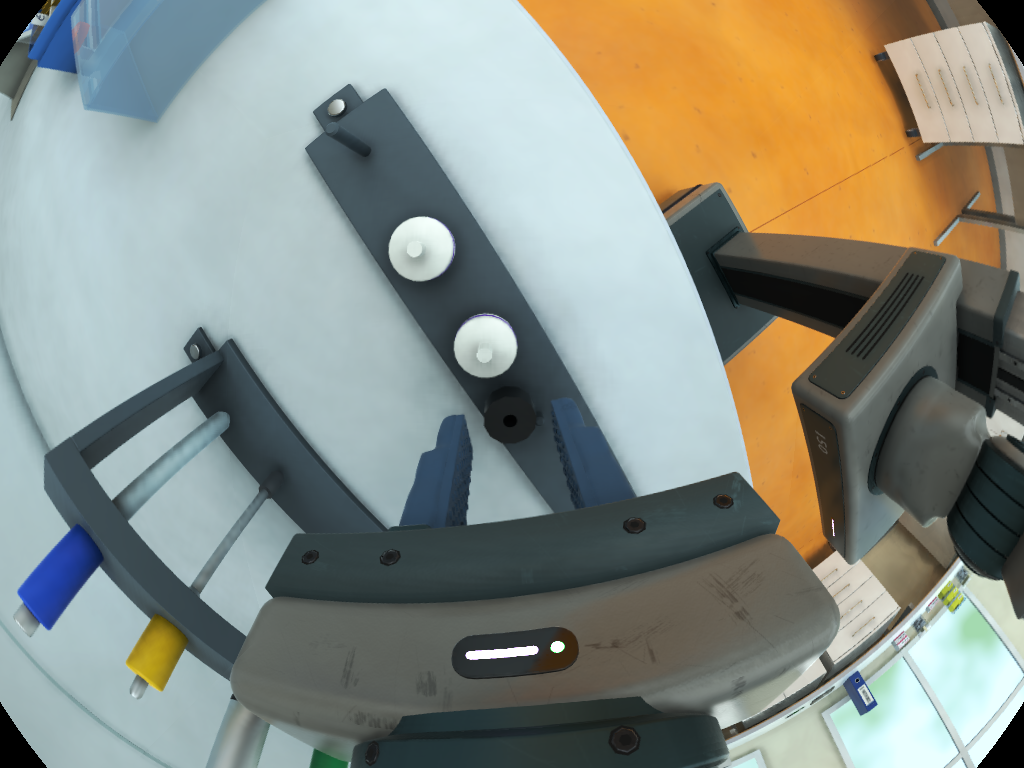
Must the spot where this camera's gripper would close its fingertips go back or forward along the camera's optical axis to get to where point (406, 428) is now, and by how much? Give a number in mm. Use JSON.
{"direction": "forward", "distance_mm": 34}

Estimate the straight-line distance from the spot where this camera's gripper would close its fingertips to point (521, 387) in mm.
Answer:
28

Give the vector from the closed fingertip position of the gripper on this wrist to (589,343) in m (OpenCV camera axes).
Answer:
(0.040, -0.040, 0.020)

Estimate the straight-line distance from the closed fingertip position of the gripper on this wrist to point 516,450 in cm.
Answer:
3.9

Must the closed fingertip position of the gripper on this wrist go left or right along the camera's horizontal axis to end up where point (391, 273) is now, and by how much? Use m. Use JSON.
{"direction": "left", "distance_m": 0.056}

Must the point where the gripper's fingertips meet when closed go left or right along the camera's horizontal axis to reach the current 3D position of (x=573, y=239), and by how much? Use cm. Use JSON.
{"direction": "right", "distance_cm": 3.0}

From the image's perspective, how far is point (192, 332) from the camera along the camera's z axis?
168 mm

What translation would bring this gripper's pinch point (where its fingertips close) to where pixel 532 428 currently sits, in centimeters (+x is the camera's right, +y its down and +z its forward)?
(1.0, 0.2, 0.7)

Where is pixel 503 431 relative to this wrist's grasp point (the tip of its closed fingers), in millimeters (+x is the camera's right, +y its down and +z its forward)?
(-3, 3, 7)

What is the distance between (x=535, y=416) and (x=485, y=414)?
23 mm

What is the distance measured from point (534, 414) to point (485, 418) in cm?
2.3

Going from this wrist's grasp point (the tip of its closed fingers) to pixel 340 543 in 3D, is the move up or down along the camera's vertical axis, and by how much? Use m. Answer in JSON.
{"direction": "down", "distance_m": 0.018}

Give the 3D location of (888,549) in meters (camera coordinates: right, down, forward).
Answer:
(3.131, 1.376, 1.606)

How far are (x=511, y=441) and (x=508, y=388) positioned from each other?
25mm

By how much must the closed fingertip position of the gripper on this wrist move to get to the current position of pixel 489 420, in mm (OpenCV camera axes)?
(-10, -2, 5)

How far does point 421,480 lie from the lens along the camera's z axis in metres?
0.115

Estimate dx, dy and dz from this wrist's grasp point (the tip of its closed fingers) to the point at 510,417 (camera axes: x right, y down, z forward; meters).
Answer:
(0.000, -0.002, 0.016)

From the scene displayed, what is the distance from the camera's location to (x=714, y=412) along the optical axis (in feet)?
0.662

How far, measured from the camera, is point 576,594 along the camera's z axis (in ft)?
0.174

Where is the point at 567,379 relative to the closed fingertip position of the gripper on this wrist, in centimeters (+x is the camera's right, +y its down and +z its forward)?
(2.9, -2.1, 2.1)
